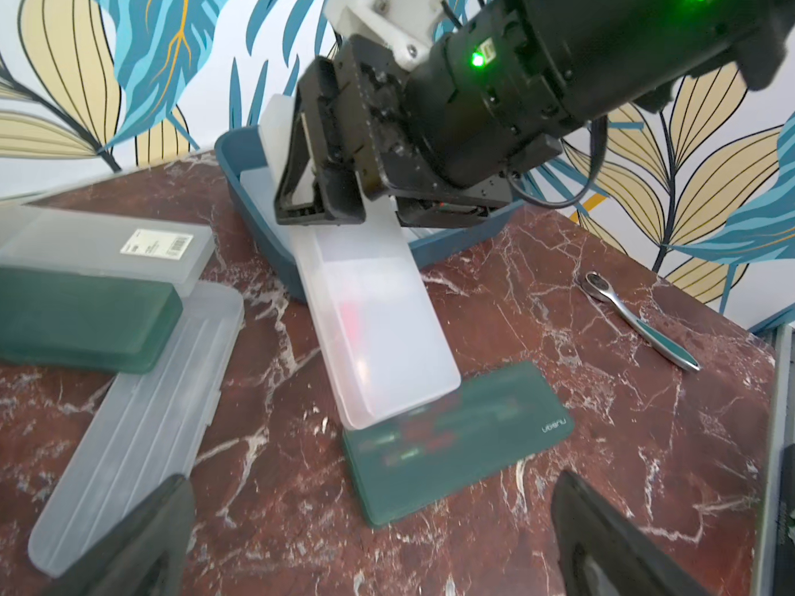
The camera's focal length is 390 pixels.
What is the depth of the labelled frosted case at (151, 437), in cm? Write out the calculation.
Real span ≈ 8.0 cm
Edges: (99, 408), (193, 461)
Span in the image = sqrt((193 - 99)^2 + (461 - 408)^2) = 108 px
Distance from the camera = focal length * real span / span in the image = 390 * 8.0 / 108 = 28.9 cm
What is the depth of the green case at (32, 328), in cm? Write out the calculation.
Real span ≈ 7.8 cm
Edges: (29, 363), (38, 270)
Span in the image = sqrt((38 - 29)^2 + (363 - 270)^2) = 93 px
Distance from the camera = focal length * real span / span in the image = 390 * 7.8 / 93 = 32.7 cm
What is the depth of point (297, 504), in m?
0.28
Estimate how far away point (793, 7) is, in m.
0.11
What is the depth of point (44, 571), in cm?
23.6
